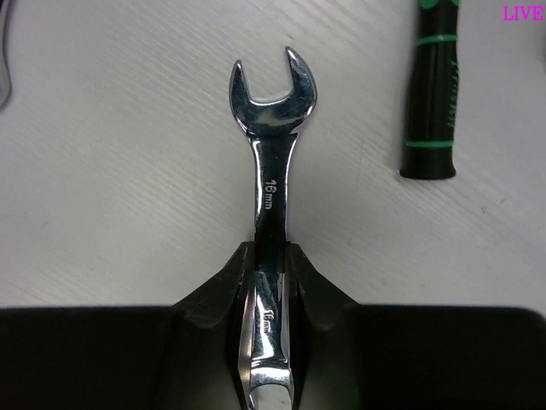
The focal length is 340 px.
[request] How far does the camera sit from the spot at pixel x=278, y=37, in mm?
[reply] 120 mm
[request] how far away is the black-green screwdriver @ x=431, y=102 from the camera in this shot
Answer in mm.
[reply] 114 mm
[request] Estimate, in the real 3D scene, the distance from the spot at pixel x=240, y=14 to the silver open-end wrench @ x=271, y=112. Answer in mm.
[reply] 36 mm
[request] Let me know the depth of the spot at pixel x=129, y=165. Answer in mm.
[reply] 138 mm
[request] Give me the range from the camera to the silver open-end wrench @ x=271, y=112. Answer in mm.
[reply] 127 mm
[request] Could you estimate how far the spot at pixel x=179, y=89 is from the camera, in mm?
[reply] 127 mm
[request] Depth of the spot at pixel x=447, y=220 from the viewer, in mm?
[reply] 141 mm
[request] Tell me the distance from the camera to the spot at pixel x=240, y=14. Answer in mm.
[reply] 118 mm
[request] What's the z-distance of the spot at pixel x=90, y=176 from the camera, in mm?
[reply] 140 mm
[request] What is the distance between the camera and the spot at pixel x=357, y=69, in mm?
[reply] 123 mm
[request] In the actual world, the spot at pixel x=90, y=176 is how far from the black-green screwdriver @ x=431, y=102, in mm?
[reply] 135 mm
